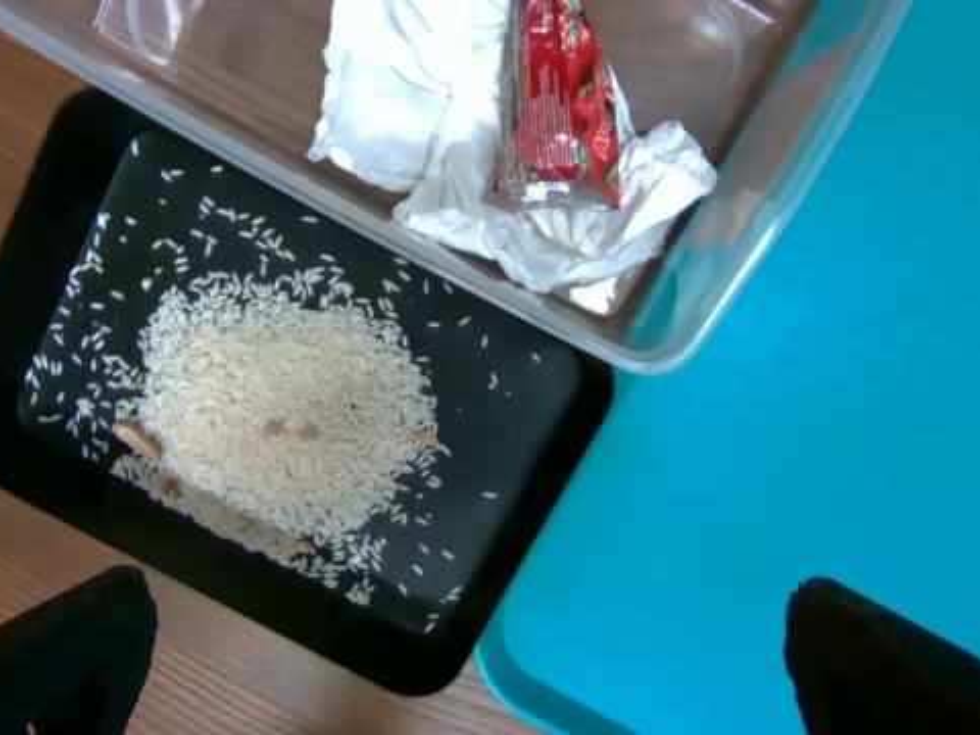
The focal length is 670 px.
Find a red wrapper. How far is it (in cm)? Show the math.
Pixel: (556, 92)
Endpoints: (503, 101), (615, 109)
Span in pixels = √((615 - 503)² + (109 - 101)²) = 112 px
True span ≈ 4.7 cm
Distance = focal length × true span / span in pixels = 670 × 4.7 / 112 = 28.1 cm
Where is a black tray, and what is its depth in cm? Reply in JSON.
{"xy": [3, 388], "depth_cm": 32.7}
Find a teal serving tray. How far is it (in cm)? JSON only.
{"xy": [880, 368], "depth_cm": 31.5}
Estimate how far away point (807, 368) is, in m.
0.317
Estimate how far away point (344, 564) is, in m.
0.338
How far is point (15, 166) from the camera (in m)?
0.324
